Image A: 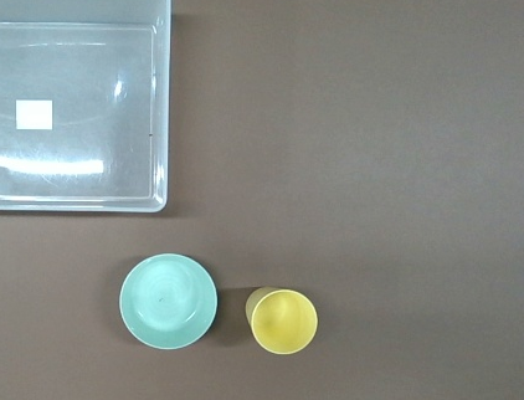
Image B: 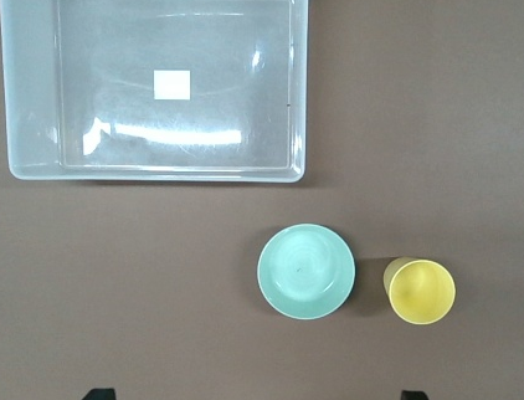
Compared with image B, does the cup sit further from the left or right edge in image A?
right
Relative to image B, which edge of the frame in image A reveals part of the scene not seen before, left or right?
right
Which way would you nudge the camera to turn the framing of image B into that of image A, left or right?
right
